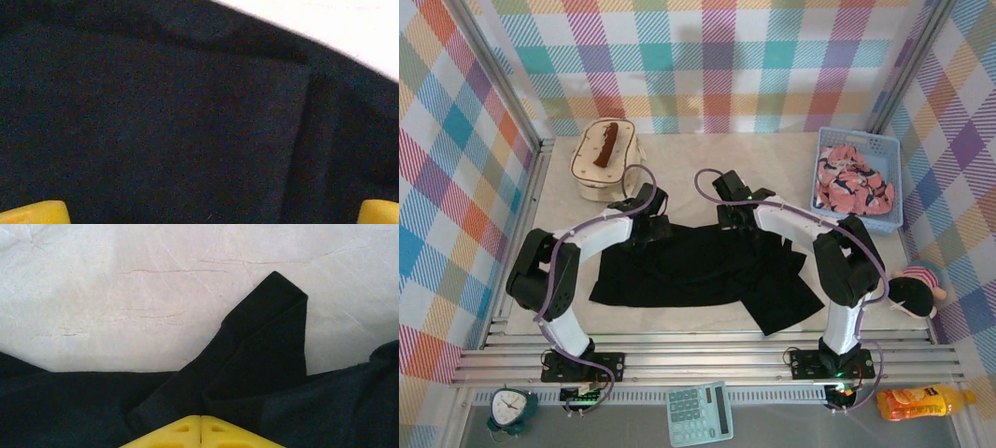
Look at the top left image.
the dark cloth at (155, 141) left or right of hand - left
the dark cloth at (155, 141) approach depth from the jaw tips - 3.5 cm
